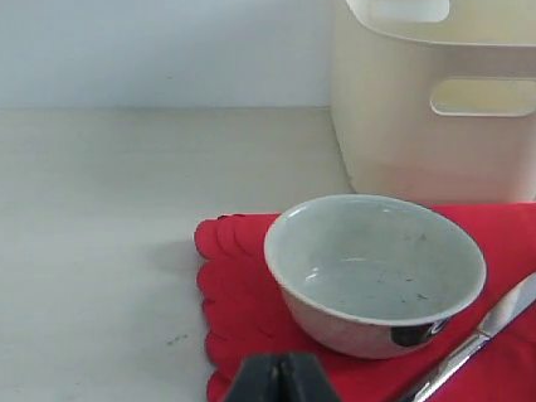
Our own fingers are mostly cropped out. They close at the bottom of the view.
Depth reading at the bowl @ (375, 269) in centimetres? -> Roughly 40.5 cm from the viewpoint.
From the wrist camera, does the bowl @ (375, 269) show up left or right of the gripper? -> Going by the photo, right.
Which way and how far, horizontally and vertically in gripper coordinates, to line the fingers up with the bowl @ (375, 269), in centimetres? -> It's 6.5 cm right and 9.2 cm down.
